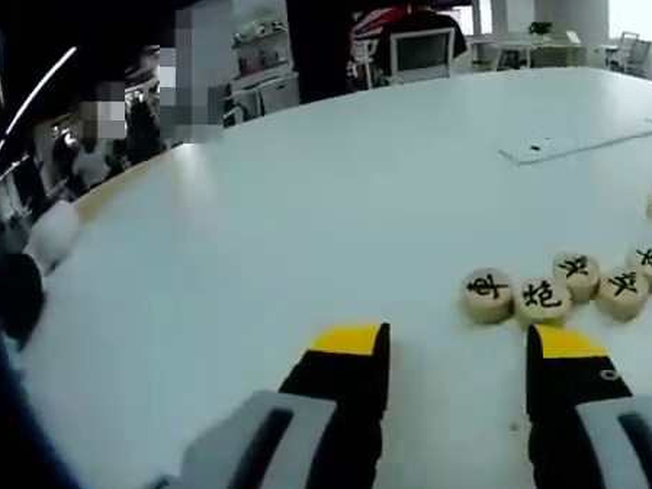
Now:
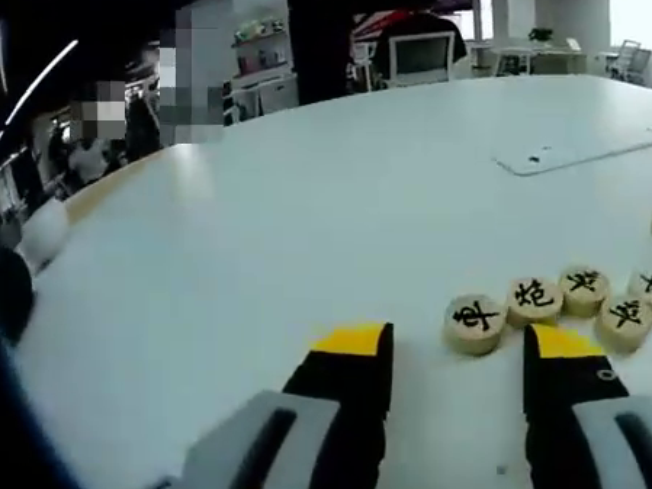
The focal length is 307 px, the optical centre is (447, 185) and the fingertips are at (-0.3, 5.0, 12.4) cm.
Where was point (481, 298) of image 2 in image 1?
[494, 272]
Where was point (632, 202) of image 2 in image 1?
[629, 187]
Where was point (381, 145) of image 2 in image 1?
[385, 139]
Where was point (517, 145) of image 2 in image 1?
[518, 136]
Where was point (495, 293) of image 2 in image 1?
[507, 268]
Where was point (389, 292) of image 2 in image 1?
[390, 287]
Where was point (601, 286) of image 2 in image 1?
[593, 270]
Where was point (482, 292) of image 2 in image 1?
[490, 269]
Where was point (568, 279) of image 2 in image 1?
[561, 267]
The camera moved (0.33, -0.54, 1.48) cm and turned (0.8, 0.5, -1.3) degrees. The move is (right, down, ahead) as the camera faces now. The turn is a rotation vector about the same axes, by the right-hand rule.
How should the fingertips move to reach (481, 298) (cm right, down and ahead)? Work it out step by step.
Same point in image 1: (494, 272)
Lens distortion: too large to triangulate
Depth by eye ≈ 13.3 cm
Right of the camera ≈ 1.6 cm
Down from the camera ≈ 5.2 cm
From the fingertips = (right, down, depth) − fingertips = (1.6, 5.2, 13.3) − (-0.3, 5.0, 12.4) = (1.9, 0.2, 0.9) cm
Between the fingers? maybe
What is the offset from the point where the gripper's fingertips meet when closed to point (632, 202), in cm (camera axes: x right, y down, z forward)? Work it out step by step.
Same point in image 1: (629, 187)
Lens distortion: too large to triangulate
Depth by eye ≈ 21.4 cm
Right of the camera ≈ 14.9 cm
Down from the camera ≈ 1.4 cm
From the fingertips = (right, down, depth) − fingertips = (14.9, 1.4, 21.4) − (-0.3, 5.0, 12.4) = (15.2, -3.6, 9.0) cm
Between the fingers? no
